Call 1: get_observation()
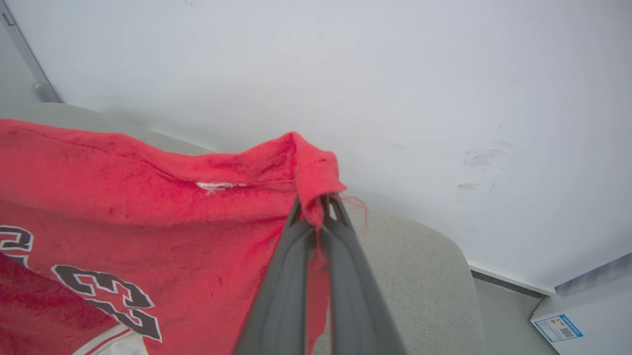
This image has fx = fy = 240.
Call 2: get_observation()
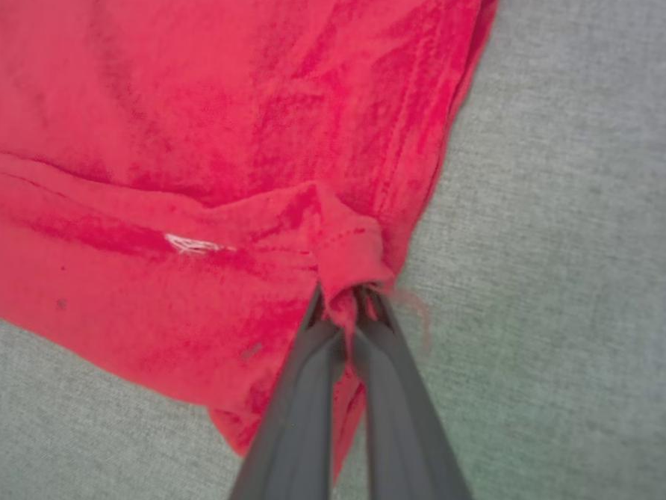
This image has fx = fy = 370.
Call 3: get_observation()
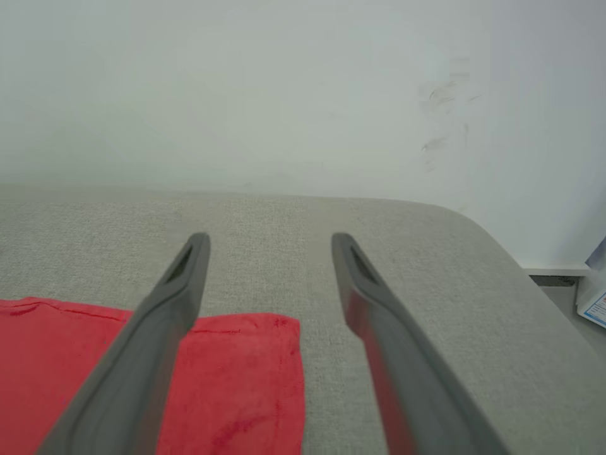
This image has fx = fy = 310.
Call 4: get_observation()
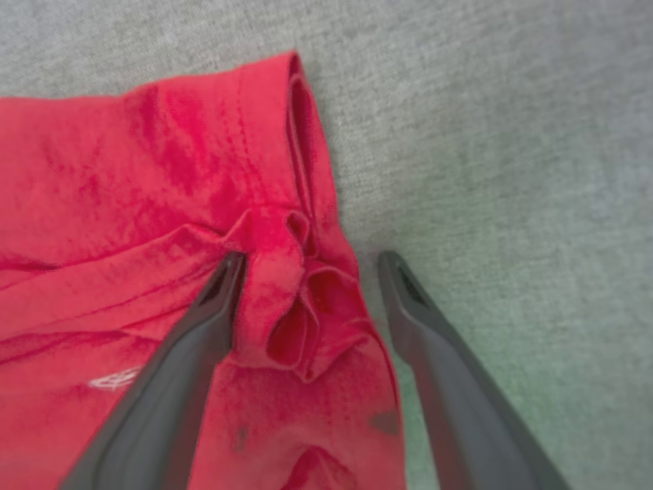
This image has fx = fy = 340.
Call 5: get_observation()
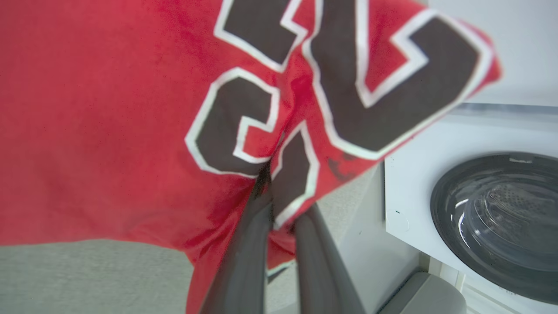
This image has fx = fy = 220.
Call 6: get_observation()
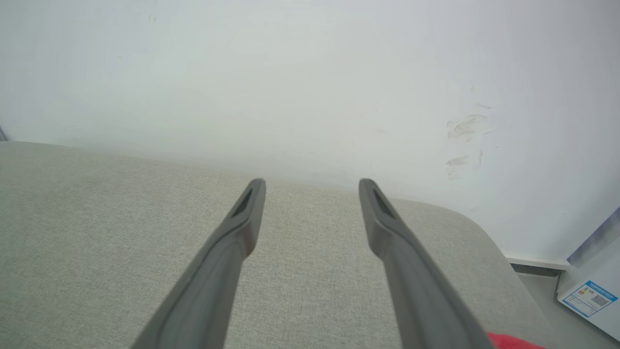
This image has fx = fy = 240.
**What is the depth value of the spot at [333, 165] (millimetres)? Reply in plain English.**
The depth is 639 millimetres.

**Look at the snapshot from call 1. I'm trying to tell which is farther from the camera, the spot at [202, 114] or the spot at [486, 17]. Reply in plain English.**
The more distant is the spot at [202, 114].

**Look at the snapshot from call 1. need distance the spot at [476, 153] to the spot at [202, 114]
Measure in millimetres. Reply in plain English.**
Roughly 725 millimetres.

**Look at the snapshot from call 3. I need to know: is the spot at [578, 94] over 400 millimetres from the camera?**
yes

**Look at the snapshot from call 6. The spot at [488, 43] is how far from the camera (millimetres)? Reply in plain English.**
Its depth is about 461 millimetres.

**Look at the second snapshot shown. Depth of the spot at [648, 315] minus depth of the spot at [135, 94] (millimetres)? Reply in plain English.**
I'd say -43 millimetres.

